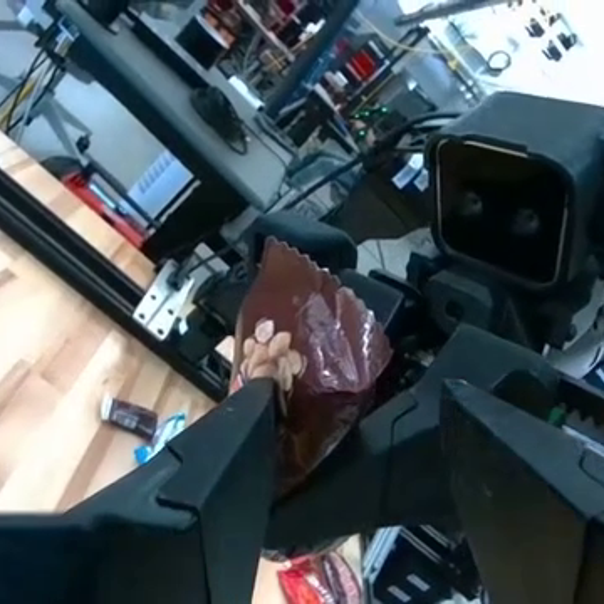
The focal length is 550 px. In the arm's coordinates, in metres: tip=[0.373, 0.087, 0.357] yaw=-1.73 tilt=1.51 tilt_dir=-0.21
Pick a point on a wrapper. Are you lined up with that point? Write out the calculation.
Wrapper: at (311, 341)
Spot straight below the gripper: (330, 425)
Gap right in the picture ≈ -0.014 m
Gap up in the picture ≈ 0.007 m
Picture right, in the arm's axes = (cos(yaw), sin(yaw)) = (cos(-1.73), sin(-1.73)) = (-0.159, -0.987)
Picture up, in the arm's axes = (-sin(yaw), cos(yaw)) = (0.987, -0.159)
Move = gap right × picture right + gap up × picture up = -0.014 × (-0.159, -0.987) + 0.007 × (0.987, -0.159) = (0.009, 0.013) m
New position = tip + move = (0.373, 0.087) + (0.009, 0.013) = (0.382, 0.100) m
Length of the move = √(0.009² + 0.013²) = 0.016 m
Lined up (within 0.02 m)? 0.016 < 0.02, so yes
